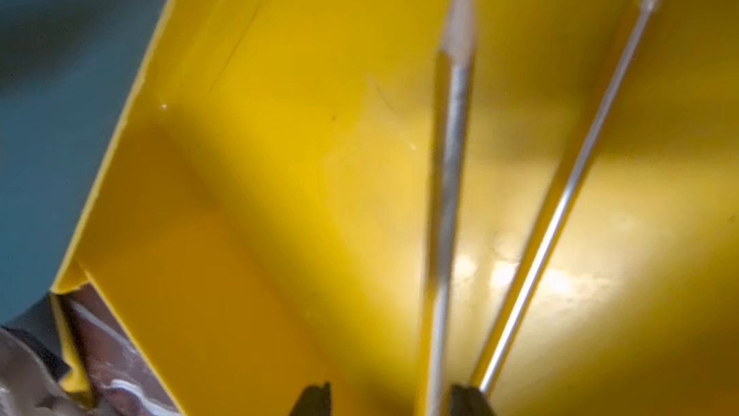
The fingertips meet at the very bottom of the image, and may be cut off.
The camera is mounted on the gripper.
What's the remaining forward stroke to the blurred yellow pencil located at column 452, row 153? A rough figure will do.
0.06 m

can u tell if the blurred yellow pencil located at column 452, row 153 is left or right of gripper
Right

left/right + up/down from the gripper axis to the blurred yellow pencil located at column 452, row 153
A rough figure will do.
0.02 m to the right, 0.02 m up

